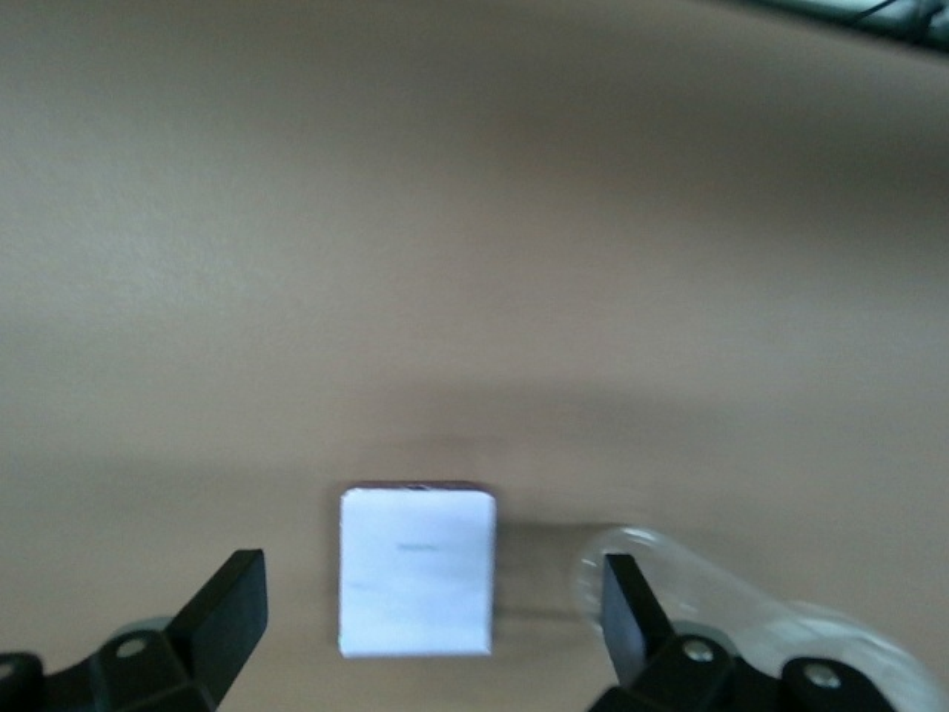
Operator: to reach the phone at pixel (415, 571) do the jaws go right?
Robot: nope
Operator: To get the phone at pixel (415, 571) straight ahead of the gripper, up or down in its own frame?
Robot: It's down.
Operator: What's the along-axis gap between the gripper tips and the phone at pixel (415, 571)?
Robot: Looks like 118 millimeters.
